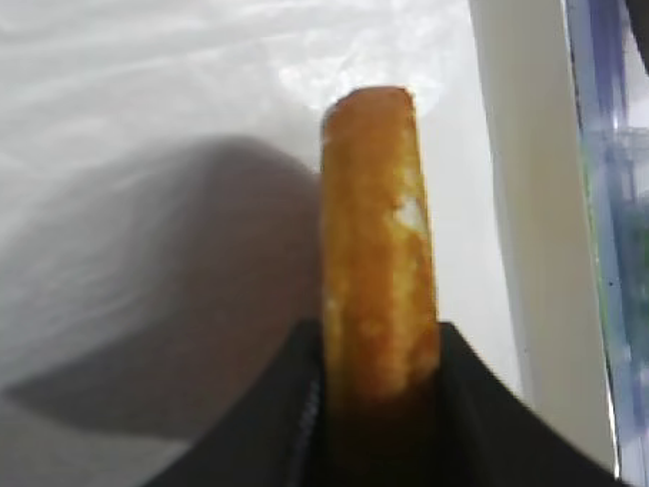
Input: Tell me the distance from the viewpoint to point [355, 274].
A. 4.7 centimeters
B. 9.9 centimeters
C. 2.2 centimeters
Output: B
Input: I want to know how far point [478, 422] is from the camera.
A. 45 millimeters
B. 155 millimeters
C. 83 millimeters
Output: C
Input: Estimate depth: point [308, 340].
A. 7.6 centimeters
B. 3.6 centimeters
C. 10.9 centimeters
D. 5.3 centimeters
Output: C
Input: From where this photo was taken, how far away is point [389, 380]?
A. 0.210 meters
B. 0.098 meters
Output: B
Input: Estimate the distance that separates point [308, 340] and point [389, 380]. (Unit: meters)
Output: 0.016 meters
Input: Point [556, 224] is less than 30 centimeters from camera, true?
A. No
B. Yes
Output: B
